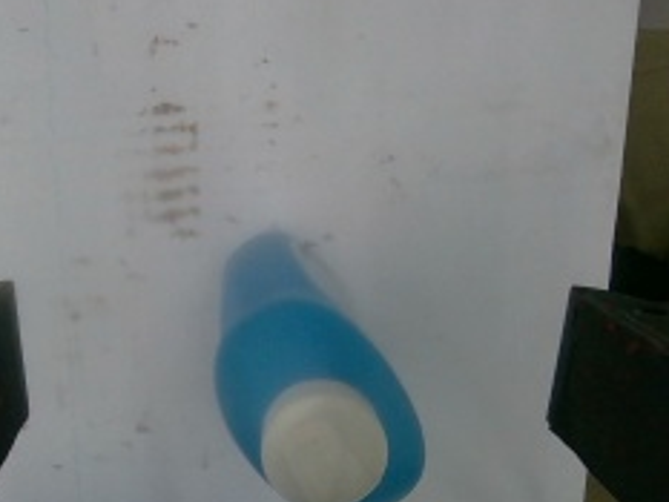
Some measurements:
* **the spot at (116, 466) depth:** 34.8 centimeters.
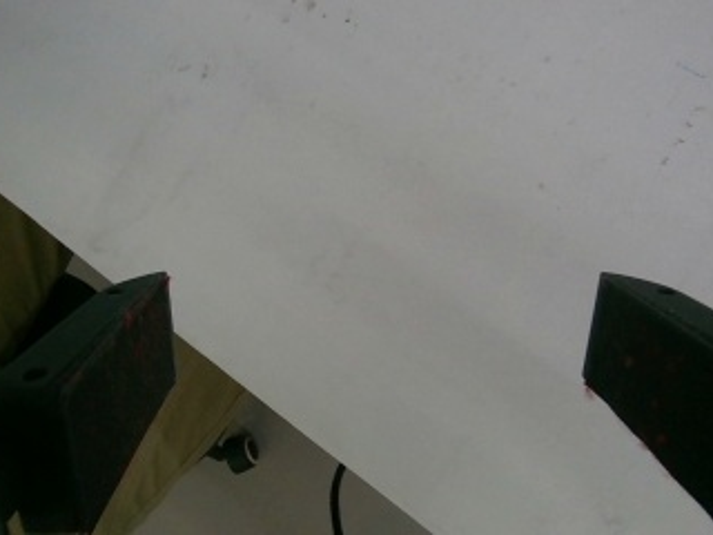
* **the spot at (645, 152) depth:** 28.5 centimeters.
